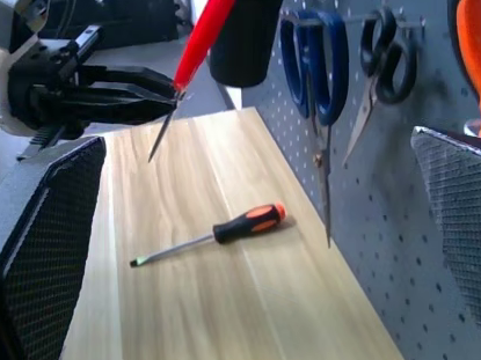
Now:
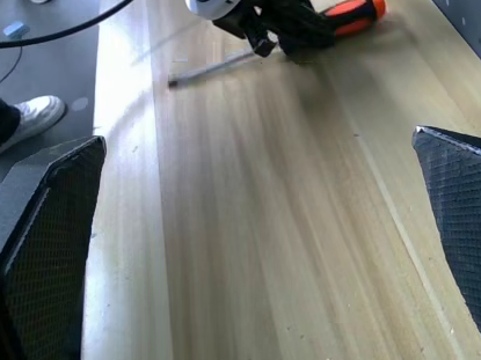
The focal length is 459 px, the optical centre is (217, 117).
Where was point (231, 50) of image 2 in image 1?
[178, 236]
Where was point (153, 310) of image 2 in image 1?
out of view
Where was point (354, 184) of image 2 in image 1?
[264, 351]
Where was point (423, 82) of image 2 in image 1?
[311, 277]
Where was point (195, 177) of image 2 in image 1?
[149, 341]
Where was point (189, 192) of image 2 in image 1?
[145, 353]
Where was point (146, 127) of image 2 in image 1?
[111, 296]
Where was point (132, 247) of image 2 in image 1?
out of view
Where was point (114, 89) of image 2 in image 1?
hidden
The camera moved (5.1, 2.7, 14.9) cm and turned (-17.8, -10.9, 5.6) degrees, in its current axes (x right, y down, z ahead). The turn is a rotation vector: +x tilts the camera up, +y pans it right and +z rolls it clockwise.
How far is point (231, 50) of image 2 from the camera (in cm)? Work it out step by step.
Match in image 1: (178, 236)
Lens distortion: small
With the camera's turn undone = (178, 236) rotated by (17.8, 10.9, -5.6) degrees = (271, 90)
Disparity in x = 271 - 231 = 40 px
Pixels from centre = 271 - 217 = 54 px
Depth = (focal length * move right - pixels from centre * move ahead) / disparity = (459 * 5.1 - 54 * 14.9) / 40 = (2340.9 - 804.6) / 40 = 1536.3 / 40 = 38.4 cm
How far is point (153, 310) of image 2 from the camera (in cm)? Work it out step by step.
Match in image 1: out of view, so can't triangulate
Estimated depth ~ 25.9 cm
